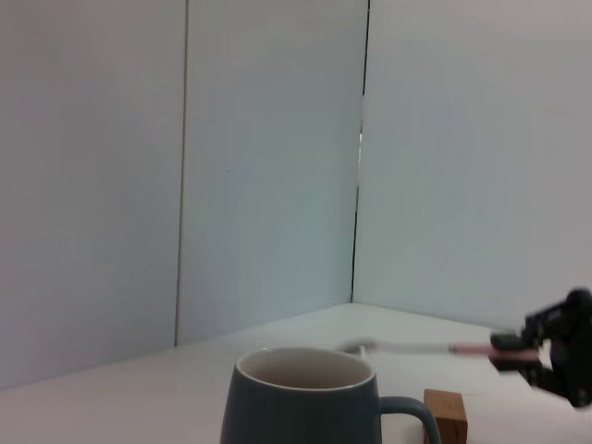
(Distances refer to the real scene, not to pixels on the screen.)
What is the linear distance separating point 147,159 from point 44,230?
14.1 centimetres

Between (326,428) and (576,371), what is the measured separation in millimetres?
271

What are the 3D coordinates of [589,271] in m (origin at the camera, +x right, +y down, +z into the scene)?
(0.439, 0.069, 0.834)

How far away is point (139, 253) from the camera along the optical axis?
2.093ft

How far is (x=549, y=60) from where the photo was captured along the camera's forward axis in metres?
0.861

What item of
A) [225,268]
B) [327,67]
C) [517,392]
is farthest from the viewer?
[327,67]

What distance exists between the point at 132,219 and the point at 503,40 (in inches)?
25.53

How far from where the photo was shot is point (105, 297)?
0.607 meters

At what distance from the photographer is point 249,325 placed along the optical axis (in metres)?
0.816

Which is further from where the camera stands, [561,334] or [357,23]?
[357,23]

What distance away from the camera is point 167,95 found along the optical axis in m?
0.648

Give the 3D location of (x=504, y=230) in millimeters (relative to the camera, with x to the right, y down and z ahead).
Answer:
(343, 10, 905)

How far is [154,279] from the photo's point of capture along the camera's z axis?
66.0 centimetres

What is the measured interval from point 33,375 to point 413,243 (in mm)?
659

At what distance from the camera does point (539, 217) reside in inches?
34.40

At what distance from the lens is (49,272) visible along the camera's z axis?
1.805ft

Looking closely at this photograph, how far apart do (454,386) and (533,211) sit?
390 millimetres

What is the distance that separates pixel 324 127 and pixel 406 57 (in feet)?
0.699

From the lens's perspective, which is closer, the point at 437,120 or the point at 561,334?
the point at 561,334

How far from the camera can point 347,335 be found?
0.807m

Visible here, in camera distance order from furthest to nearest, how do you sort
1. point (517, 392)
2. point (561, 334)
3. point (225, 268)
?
point (225, 268), point (517, 392), point (561, 334)

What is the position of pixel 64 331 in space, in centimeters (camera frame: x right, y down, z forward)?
(-22.6, 10.8, 57.1)
